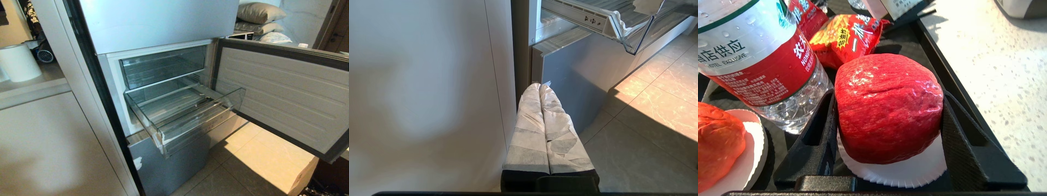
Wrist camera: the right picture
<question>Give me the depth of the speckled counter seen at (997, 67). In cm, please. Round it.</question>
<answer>19 cm</answer>
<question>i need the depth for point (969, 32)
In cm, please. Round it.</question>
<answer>22 cm</answer>
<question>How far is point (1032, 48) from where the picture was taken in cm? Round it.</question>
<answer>19 cm</answer>
